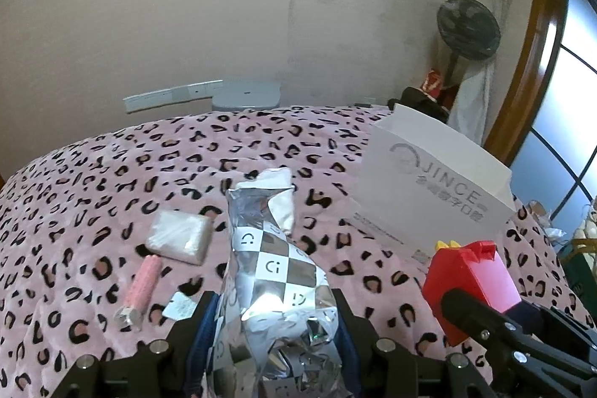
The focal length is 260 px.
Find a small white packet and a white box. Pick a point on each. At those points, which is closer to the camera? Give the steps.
Small white packet: pixel (182, 236), depth ≈ 32.4 cm
White box: pixel (426, 187), depth ≈ 26.4 cm
Compare the depths: 26.4 < 32.4
Closer to the camera: white box
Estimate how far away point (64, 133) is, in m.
1.034
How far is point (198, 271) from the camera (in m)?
0.332
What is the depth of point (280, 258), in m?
0.106
